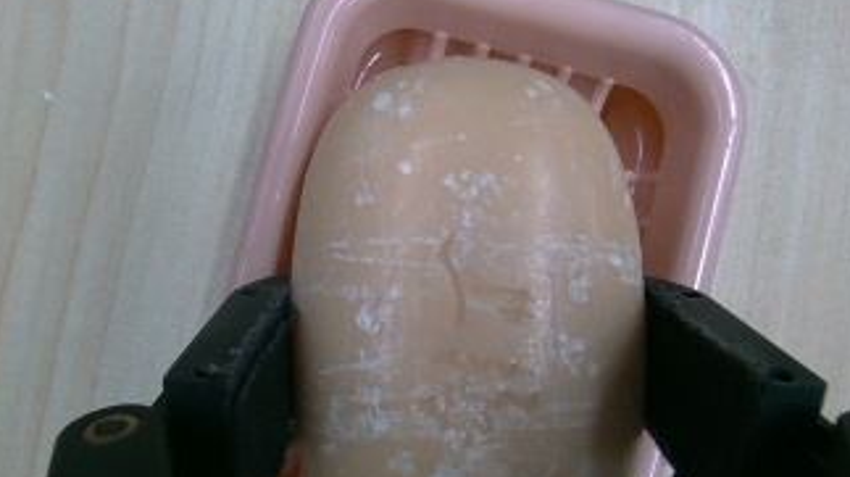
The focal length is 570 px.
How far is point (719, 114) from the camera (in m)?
0.106
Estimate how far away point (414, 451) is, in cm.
7.6
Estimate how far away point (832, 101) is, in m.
0.138
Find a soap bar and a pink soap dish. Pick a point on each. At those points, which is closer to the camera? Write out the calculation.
Soap bar: at (469, 338), depth ≈ 7.6 cm
Pink soap dish: at (396, 14), depth ≈ 10.9 cm
Compare the depths: 7.6 < 10.9
Answer: soap bar
